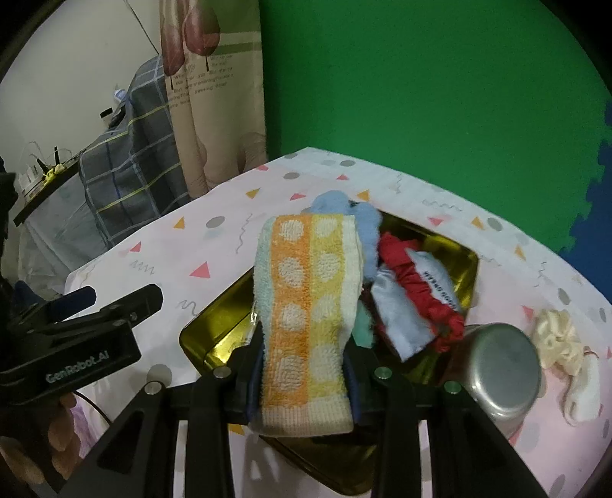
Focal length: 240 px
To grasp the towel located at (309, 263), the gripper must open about 4 centimeters.
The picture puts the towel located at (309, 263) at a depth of 11 centimeters.
